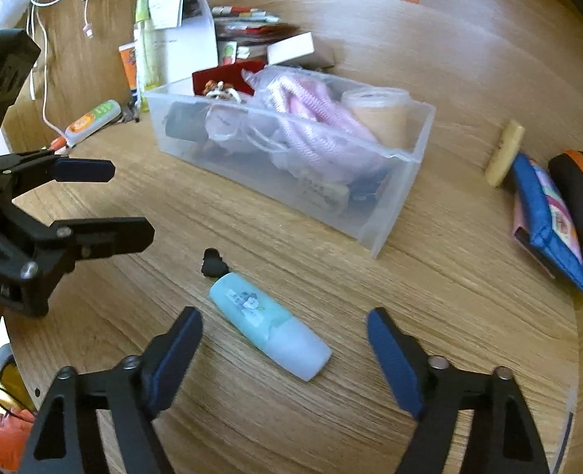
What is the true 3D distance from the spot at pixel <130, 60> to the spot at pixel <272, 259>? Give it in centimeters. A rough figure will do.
47 centimeters

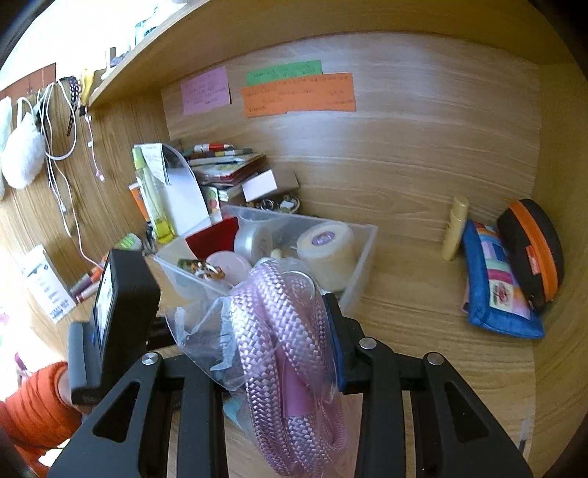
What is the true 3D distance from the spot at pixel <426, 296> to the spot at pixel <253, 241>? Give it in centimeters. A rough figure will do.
25 centimeters

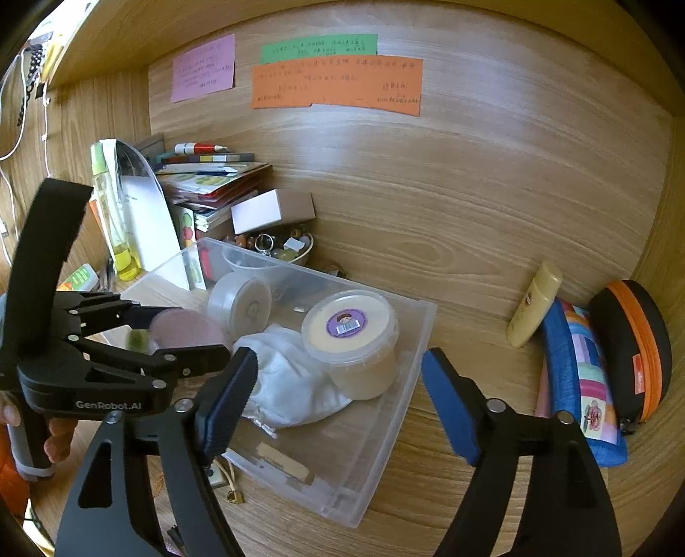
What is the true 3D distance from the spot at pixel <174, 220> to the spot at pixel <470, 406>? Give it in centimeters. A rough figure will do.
34 centimeters

